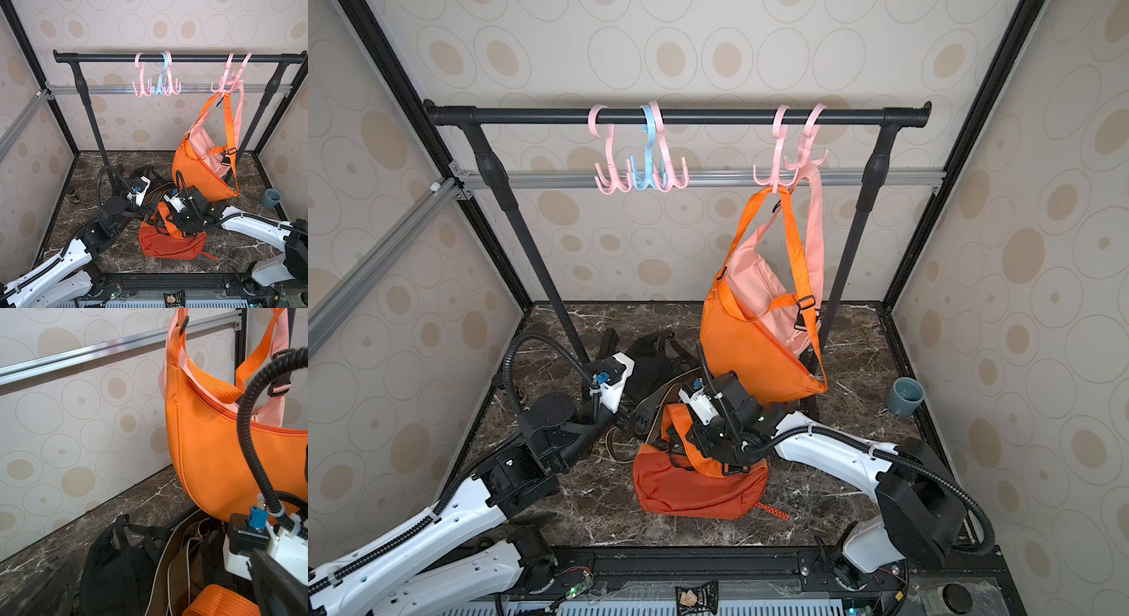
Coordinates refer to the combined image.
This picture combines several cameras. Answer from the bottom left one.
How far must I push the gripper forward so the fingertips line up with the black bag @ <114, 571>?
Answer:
168 millimeters
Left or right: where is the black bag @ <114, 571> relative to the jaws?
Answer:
Left
